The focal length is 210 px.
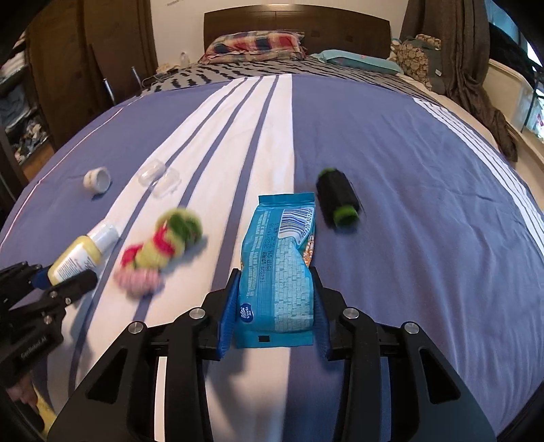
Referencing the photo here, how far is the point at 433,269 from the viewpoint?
0.378ft

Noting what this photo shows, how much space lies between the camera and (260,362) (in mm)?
91

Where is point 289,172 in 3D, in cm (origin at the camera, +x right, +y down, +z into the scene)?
(1.7, -4.9, 19.6)

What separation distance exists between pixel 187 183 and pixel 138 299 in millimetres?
123

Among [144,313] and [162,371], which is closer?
[162,371]

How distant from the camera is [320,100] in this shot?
1.194 feet

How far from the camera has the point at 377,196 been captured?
171 millimetres

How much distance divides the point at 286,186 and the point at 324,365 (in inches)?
5.64

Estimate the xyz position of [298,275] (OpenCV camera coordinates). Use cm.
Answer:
(1.3, 2.5, 9.7)

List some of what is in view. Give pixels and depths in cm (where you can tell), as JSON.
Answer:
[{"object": "bottle", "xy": [81, 252]}, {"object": "blue snack packet", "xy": [279, 245], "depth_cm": 10.9}]

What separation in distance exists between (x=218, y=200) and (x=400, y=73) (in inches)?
59.94

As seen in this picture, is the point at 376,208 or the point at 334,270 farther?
the point at 376,208

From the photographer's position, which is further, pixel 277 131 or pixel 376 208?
pixel 277 131

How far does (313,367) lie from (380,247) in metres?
0.093

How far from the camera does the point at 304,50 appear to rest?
1.146 metres

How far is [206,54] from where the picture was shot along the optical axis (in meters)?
0.993

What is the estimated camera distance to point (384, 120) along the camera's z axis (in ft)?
1.022

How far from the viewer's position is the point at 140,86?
1.138 meters
